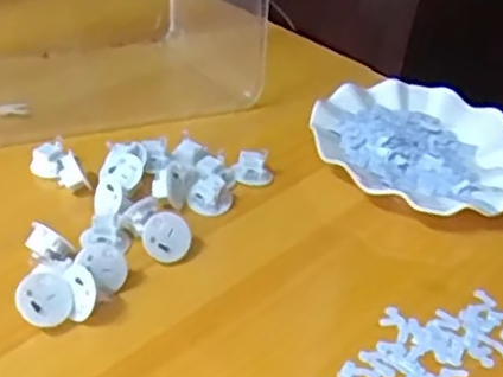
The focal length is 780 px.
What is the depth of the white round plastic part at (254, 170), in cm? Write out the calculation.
Endpoints: (232, 171), (271, 171)
True size ≈ 3.1 cm
Apparent size = 271 − 232 = 39 px
Distance = focal length × true size / apparent size = 780 × 3.1 / 39 = 62.0 cm
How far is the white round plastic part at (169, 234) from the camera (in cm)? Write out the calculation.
Endpoints: (166, 210), (166, 264)
True size ≈ 3.6 cm
Apparent size = 264 − 210 = 54 px
Distance = focal length × true size / apparent size = 780 × 3.6 / 54 = 52.0 cm
